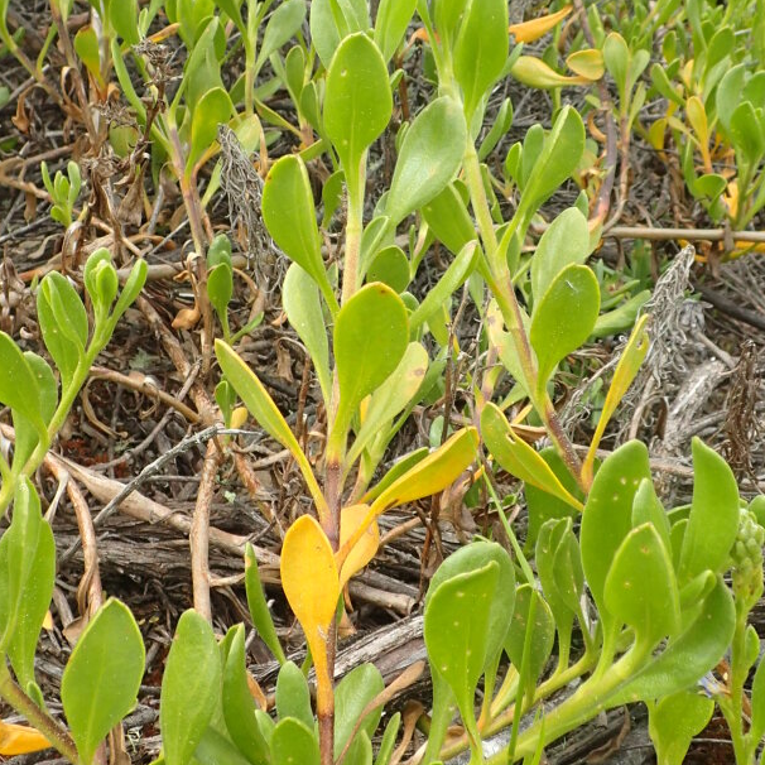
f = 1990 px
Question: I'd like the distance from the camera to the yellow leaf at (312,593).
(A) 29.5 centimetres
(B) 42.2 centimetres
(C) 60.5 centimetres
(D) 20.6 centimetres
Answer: B

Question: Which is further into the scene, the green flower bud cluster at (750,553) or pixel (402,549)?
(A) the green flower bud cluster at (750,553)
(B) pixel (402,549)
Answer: B

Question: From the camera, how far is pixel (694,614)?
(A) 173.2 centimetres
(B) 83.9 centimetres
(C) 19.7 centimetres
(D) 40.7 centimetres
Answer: D

